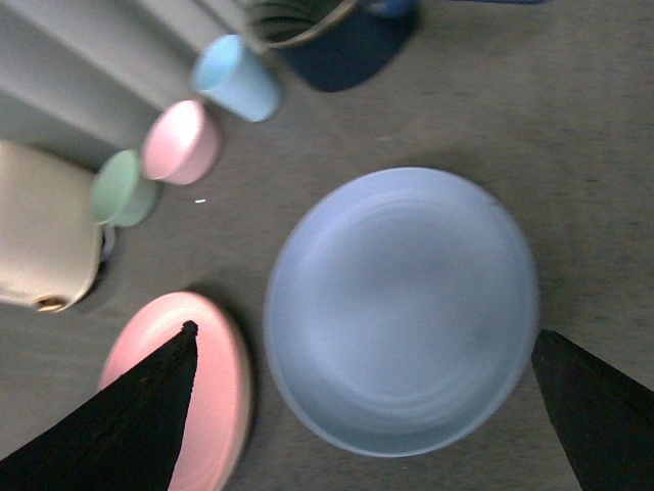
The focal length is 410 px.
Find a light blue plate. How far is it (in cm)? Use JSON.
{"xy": [400, 307], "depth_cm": 32.7}
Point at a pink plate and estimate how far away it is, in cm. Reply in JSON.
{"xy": [209, 377], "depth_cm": 40.8}
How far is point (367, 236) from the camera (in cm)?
36.4
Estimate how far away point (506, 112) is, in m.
0.34
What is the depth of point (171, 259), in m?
0.54
